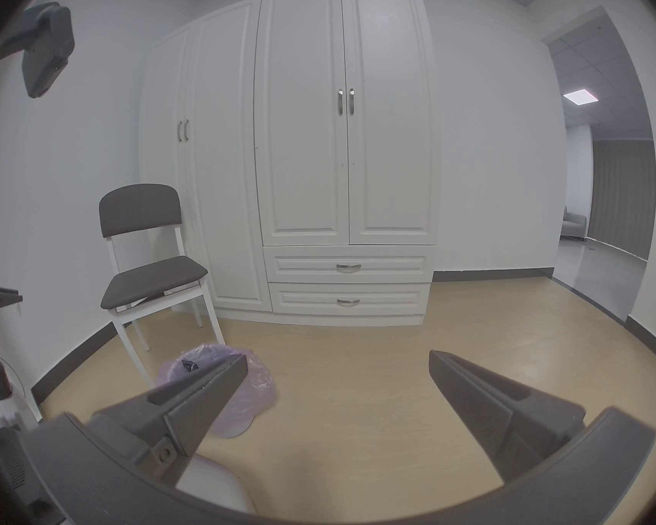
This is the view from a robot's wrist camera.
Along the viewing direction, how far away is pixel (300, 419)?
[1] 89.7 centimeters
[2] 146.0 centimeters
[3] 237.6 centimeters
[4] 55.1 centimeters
4
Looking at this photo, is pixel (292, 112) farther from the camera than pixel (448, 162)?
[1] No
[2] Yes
1
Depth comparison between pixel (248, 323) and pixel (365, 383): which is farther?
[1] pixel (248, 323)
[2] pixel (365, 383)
1
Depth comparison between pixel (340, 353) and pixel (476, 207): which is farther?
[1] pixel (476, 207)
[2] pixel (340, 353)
1
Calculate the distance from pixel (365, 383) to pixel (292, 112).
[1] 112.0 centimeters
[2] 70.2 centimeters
1
